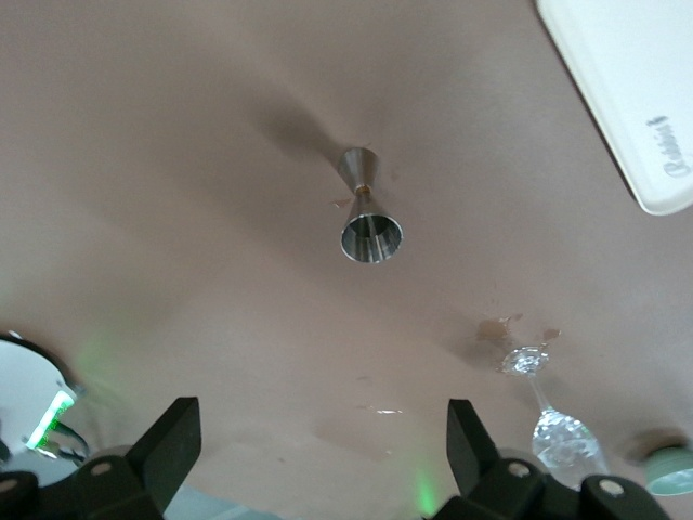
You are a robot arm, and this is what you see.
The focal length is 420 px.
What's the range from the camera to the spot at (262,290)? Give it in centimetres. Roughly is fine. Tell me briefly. Close to 51 cm.
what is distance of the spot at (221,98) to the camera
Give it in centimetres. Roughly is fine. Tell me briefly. Close to 36 cm.
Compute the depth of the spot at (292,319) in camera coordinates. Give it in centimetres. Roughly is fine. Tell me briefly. Somewhere near 54 cm.
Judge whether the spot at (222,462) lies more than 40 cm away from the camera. yes
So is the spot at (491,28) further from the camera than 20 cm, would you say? yes
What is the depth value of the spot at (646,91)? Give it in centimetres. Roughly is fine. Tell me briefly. Roughly 37 cm from the viewpoint.
